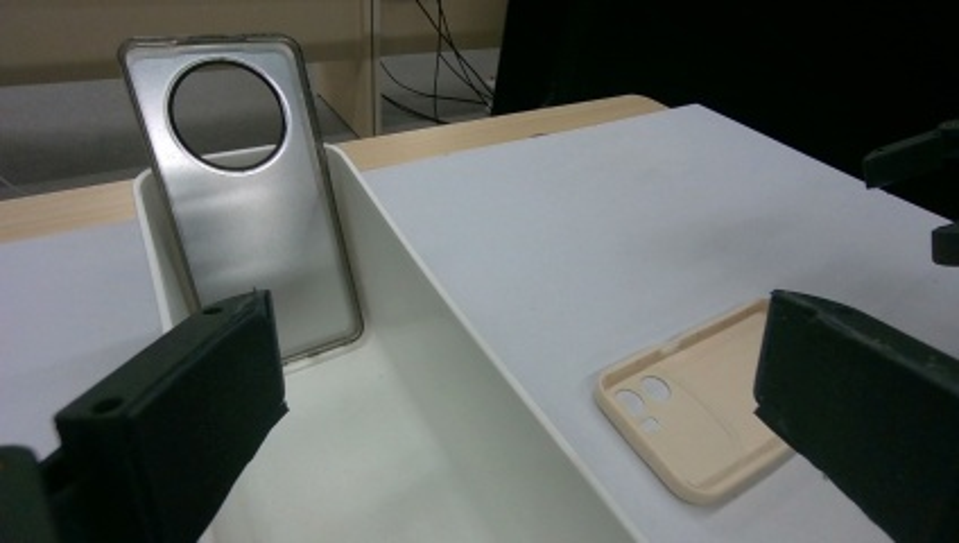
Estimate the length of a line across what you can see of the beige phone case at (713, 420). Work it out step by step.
Actual span ≈ 9.2 cm
Opposite edges: (677, 341), (744, 487)
Span in pixels = √((744 - 677)² + (487 - 341)²) = 161 px
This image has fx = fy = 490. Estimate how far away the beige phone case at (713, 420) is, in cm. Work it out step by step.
Distance from the camera = focal length × actual span / span in pixels = 490 × 9.2 / 161 = 28.0 cm
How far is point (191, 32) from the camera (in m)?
1.348
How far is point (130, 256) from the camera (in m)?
0.322
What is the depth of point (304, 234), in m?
0.264
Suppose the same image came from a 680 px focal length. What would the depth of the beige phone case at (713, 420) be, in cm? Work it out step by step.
Distance from the camera = focal length × actual span / span in pixels = 680 × 9.2 / 161 = 38.9 cm
